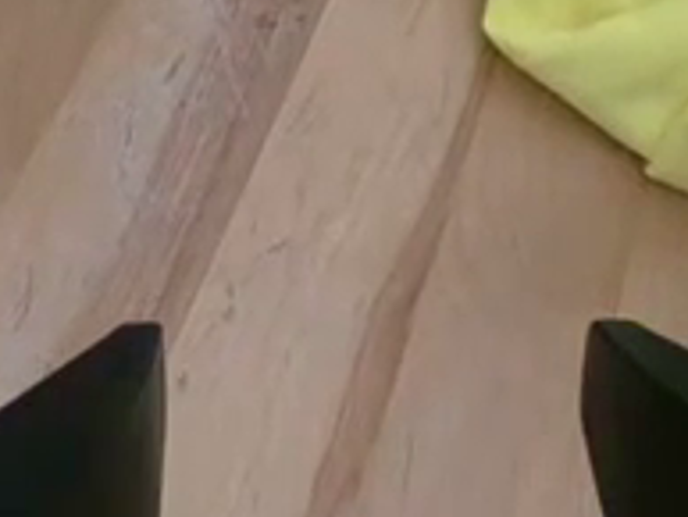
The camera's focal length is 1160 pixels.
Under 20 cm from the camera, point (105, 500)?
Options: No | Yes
Yes
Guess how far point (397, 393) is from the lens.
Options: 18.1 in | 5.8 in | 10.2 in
10.2 in
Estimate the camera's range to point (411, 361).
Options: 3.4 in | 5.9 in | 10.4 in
10.4 in
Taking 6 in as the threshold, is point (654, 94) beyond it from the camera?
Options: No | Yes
Yes
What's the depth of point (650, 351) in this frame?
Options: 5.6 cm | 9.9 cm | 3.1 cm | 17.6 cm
9.9 cm
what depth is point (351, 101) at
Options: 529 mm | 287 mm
287 mm
